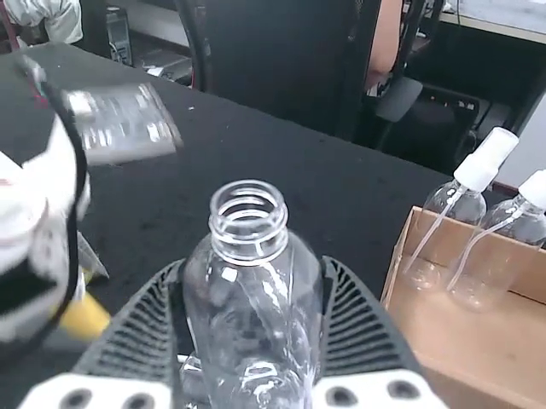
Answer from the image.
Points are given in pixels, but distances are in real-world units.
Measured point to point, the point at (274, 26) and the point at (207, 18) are 15.2 centimetres apart.
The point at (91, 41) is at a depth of 188.0 centimetres.
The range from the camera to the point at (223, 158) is 53.3 centimetres.
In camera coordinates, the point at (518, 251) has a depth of 32.9 centimetres.
